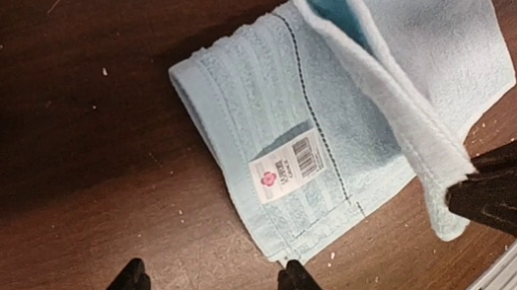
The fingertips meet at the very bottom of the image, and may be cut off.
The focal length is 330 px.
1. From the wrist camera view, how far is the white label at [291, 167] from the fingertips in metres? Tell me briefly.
roughly 0.110 metres
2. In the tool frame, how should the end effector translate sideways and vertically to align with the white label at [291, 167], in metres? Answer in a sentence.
It's 0.046 metres to the right and 0.026 metres down in the gripper's frame.
